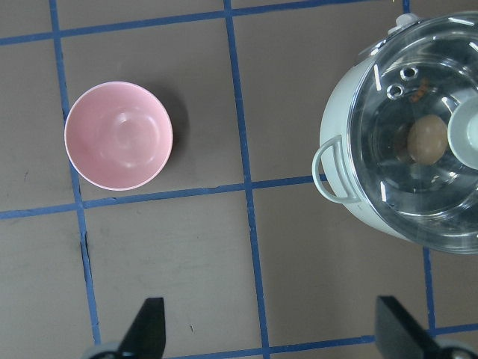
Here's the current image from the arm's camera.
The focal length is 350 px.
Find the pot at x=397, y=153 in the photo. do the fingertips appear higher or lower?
The fingertips are lower in the photo.
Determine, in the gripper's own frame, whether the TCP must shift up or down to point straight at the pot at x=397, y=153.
To aim directly at the pot at x=397, y=153, the end effector must shift, in its own frame, up.
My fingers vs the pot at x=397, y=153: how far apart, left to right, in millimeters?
Measured sideways from the fingers, the position of the pot at x=397, y=153 is 171 millimeters right.
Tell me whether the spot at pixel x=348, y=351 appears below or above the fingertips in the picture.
In the picture, the spot at pixel x=348, y=351 is below the fingertips.
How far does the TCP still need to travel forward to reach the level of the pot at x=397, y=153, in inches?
To be level with the pot at x=397, y=153, the gripper must still advance 9.9 inches.
